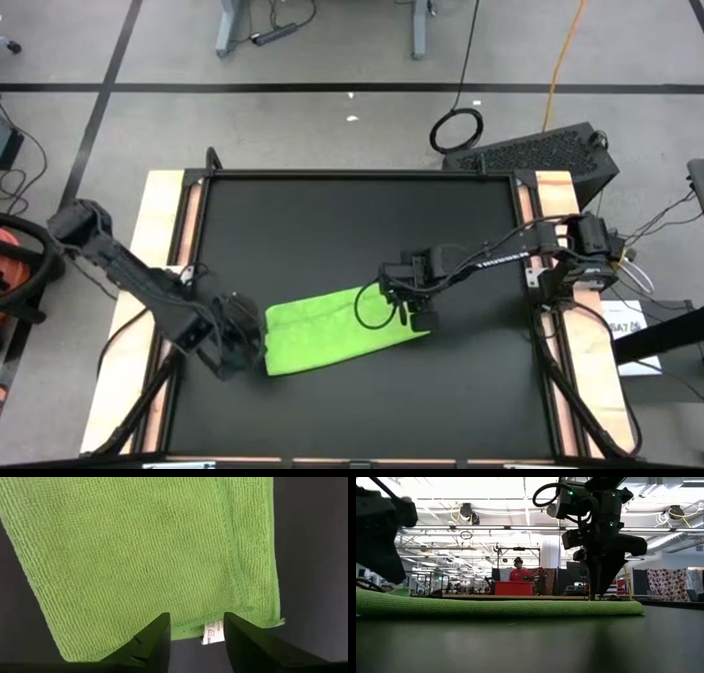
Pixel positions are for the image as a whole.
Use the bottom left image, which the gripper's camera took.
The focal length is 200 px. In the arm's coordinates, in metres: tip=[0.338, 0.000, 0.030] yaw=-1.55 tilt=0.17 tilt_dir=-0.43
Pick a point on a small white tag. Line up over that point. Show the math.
Small white tag: at (211, 635)
Spot straight below the gripper: (188, 603)
Offset right in the picture ≈ 0.016 m
Offset up in the picture ≈ -0.024 m
Picture right, in the arm's axes = (cos(yaw), sin(yaw)) = (cos(-1.55), sin(-1.55)) = (0.021, -1.000)
Picture up, in the arm's axes = (-sin(yaw), cos(yaw)) = (1.000, 0.021)
Move = offset right * picture right + offset up * picture up = 0.016 * (0.021, -1.000) + (-0.024) * (1.000, 0.021) = (-0.024, -0.017) m
Goal = tip + move = (0.338, 0.000) + (-0.024, -0.017) = (0.314, -0.017) m
Length of the move = sqrt((-0.024)^2 + (-0.017)^2) = 0.029 m
Lined up before the move (within 0.02 m)? 0.029 >= 0.02, so no
